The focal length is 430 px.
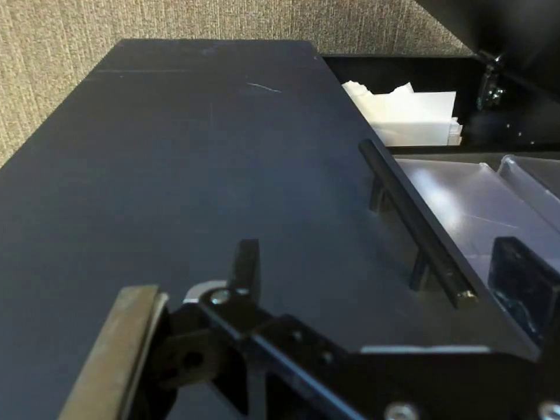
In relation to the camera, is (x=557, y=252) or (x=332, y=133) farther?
(x=332, y=133)

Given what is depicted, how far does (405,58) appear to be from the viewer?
713 millimetres

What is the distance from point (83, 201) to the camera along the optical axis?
0.30 meters

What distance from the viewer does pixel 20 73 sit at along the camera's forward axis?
2.712ft

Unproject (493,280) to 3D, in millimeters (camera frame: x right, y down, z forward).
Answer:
(80, 26, 157)

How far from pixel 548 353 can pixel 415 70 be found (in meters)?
0.71

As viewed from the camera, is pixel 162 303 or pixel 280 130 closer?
pixel 162 303

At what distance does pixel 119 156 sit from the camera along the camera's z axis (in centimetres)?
36.0

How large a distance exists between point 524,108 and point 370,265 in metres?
0.55

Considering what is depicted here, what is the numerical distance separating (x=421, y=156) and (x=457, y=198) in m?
0.07

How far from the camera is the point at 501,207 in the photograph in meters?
0.37

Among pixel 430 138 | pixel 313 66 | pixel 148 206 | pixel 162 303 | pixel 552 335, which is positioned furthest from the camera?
pixel 430 138

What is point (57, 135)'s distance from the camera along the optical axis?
396 millimetres

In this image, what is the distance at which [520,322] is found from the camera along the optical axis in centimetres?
13.7

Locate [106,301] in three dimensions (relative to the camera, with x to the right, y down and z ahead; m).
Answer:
(-0.088, 0.047, 0.222)

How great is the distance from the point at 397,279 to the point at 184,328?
0.14m

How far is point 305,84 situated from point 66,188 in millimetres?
305

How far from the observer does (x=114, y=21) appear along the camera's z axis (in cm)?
78.7

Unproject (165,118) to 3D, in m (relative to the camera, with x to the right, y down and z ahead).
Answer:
(-0.112, -0.091, 0.428)

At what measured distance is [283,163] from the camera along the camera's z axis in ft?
1.14

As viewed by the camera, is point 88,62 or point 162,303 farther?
point 88,62

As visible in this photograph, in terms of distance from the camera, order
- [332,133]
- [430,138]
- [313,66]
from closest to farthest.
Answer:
[332,133], [313,66], [430,138]

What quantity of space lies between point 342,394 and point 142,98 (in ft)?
1.52
